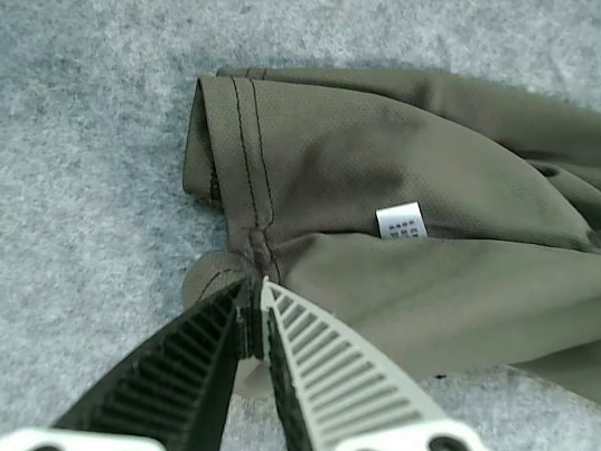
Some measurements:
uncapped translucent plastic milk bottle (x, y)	no uncapped translucent plastic milk bottle visible
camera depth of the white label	206 millimetres
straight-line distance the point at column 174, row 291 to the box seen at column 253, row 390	no box visible
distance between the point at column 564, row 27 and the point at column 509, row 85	31 millimetres
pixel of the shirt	column 395, row 172
